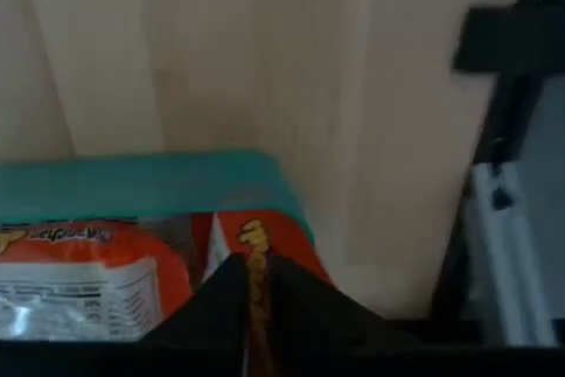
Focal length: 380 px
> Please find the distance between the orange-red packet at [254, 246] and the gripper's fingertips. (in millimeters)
about 9 millimeters
